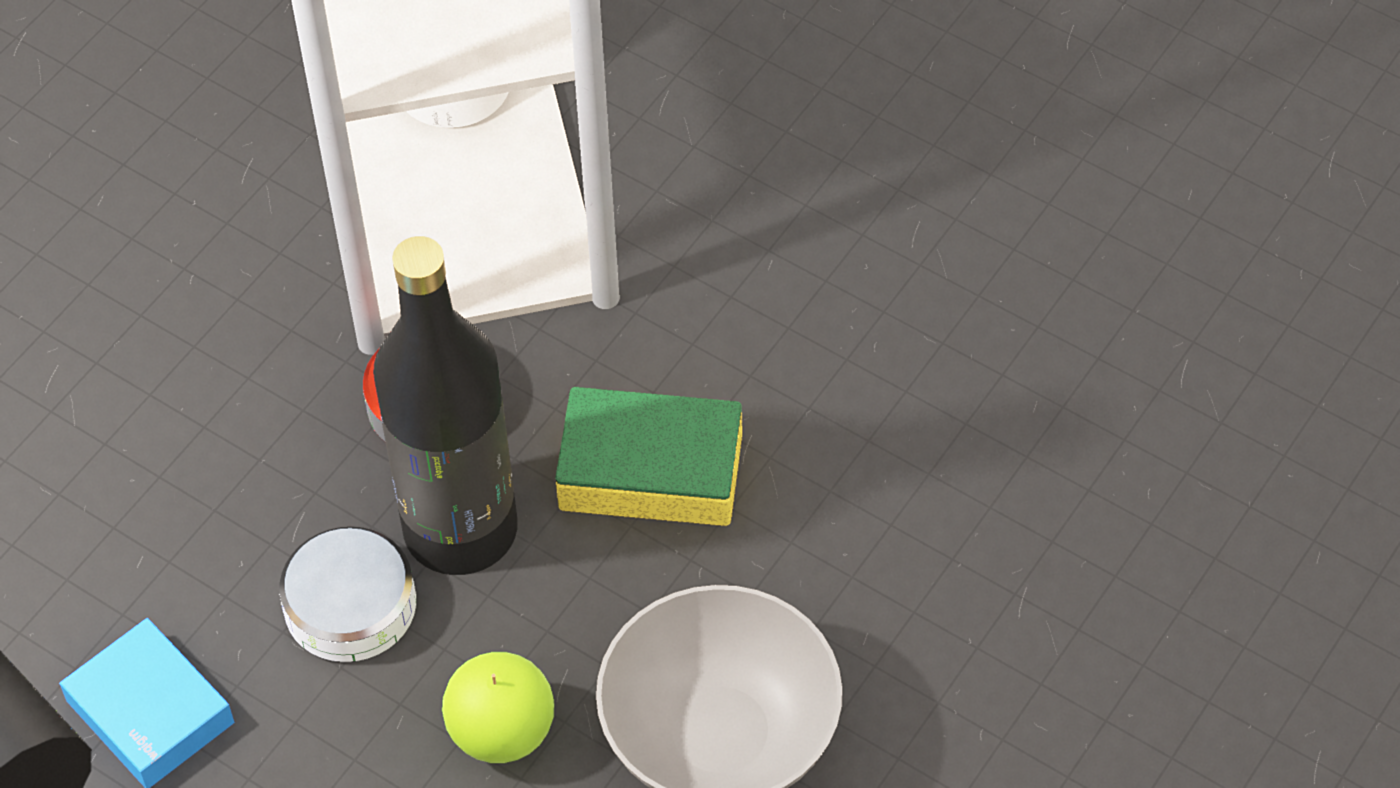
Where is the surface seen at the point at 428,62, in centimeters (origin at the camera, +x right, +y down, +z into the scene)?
(-17.0, -20.7, 194.0)

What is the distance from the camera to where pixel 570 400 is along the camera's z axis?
2050mm

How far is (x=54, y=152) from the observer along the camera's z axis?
2221 mm

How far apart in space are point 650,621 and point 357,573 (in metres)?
0.19

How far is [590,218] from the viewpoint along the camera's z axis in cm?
205.4

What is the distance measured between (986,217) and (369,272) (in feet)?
1.44

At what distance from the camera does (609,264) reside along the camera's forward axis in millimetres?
2096

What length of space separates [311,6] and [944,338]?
20.92 inches

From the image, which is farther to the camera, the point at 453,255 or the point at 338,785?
the point at 453,255

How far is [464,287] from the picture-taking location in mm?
2139

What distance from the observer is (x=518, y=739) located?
75.08 inches

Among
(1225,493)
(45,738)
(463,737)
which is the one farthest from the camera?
(1225,493)

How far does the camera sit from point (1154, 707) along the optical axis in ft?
6.44

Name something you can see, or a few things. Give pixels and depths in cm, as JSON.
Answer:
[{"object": "bottle", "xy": [443, 423], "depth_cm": 187.2}, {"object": "bowl", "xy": [719, 691], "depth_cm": 196.8}]

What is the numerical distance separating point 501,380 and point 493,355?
8.65 inches

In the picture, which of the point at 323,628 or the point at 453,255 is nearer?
the point at 323,628

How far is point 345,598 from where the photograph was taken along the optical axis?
1975mm

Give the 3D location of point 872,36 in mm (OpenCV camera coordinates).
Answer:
(126, -261, 2268)
